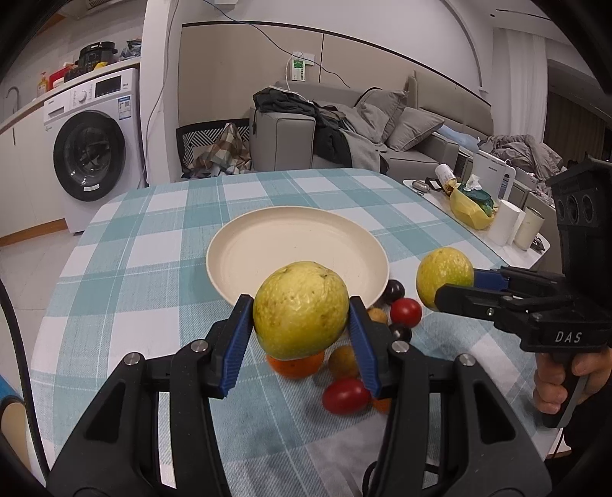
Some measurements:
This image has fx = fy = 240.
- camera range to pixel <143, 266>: 9.5 in.
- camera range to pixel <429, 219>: 15.8 in.
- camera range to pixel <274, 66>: 51.9 in.
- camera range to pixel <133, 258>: 9.8 in.
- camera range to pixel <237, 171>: 53.0 in.
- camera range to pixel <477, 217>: 21.6 in.
